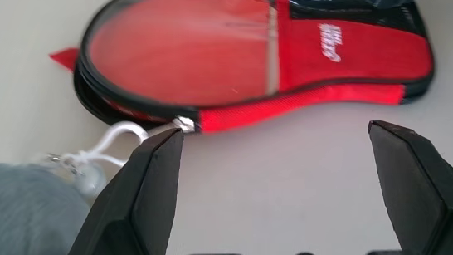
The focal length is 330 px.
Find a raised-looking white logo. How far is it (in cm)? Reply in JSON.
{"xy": [331, 41], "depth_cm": 26.3}
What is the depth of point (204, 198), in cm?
20.1
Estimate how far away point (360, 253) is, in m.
0.186
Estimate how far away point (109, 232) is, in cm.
7.3
